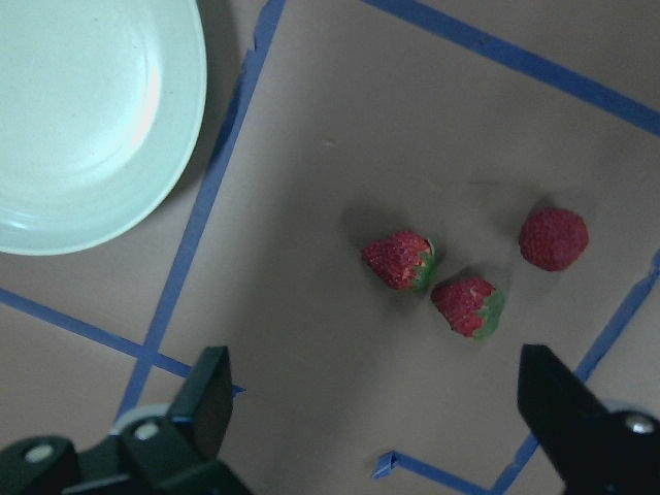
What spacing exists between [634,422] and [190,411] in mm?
97

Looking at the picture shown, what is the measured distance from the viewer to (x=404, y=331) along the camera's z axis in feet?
0.91

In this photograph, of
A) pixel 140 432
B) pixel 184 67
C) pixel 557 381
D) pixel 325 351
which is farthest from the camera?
pixel 325 351

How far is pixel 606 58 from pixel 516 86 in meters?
0.04

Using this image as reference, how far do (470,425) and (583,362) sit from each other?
0.248ft

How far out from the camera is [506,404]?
289mm

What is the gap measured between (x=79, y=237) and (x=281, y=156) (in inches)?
4.43

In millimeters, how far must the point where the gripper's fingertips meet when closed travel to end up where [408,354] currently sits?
130

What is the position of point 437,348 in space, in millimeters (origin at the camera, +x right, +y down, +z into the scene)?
(58, 60, 280)

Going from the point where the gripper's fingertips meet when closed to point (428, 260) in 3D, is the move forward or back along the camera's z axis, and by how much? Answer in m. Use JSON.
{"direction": "forward", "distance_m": 0.081}

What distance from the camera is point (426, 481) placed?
1.015 ft

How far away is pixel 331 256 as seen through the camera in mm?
267

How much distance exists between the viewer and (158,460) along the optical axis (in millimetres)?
93

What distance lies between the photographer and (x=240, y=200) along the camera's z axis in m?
0.26

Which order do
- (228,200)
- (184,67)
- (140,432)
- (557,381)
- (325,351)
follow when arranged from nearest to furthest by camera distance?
(140,432) < (557,381) < (184,67) < (228,200) < (325,351)

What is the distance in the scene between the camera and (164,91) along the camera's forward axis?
23.8 cm

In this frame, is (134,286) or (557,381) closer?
(557,381)

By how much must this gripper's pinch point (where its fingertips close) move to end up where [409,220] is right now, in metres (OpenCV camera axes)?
(0.027, -0.052, 0.099)

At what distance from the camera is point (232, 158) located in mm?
254

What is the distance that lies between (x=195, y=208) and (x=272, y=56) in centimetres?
9.0

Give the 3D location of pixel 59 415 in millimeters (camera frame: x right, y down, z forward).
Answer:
(-181, 110, 312)

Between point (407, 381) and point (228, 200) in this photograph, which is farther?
point (407, 381)

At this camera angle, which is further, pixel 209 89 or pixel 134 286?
pixel 134 286

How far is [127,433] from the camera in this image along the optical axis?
99 millimetres

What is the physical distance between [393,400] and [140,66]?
0.759 feet

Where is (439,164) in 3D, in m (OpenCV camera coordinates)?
(0.052, -0.041, 0.247)

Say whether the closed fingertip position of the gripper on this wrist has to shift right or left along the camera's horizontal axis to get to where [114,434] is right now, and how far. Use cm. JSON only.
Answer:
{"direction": "left", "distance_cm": 5.9}
